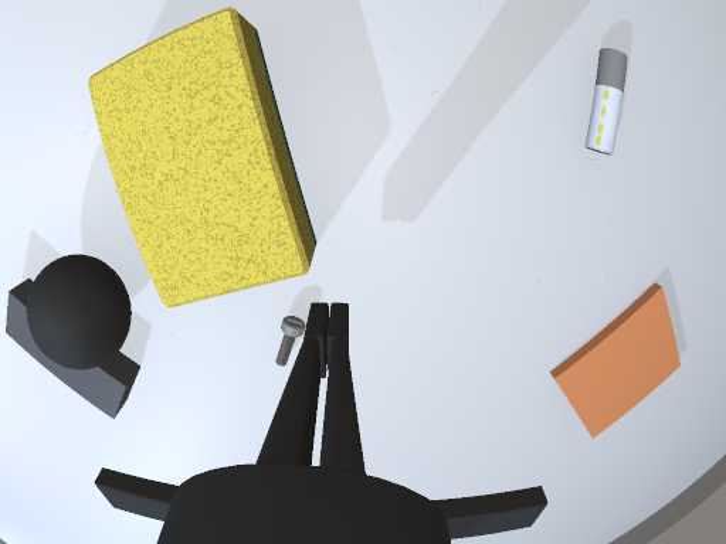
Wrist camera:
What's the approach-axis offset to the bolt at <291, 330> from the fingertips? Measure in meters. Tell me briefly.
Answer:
Looking down the gripper's axis, the fingertips are behind the bolt at <291, 330> by 0.016 meters.
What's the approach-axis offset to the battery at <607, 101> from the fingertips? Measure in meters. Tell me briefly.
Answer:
Looking down the gripper's axis, the fingertips are behind the battery at <607, 101> by 0.021 meters.
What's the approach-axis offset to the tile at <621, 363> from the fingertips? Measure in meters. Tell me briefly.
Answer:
Looking down the gripper's axis, the fingertips are behind the tile at <621, 363> by 0.021 meters.
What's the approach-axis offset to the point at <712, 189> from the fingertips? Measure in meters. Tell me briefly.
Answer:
Looking down the gripper's axis, the fingertips are behind the point at <712, 189> by 0.034 meters.
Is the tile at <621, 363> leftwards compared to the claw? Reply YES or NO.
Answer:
NO
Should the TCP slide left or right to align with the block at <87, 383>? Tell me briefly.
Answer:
Relative to the end effector, the block at <87, 383> falls on the left.
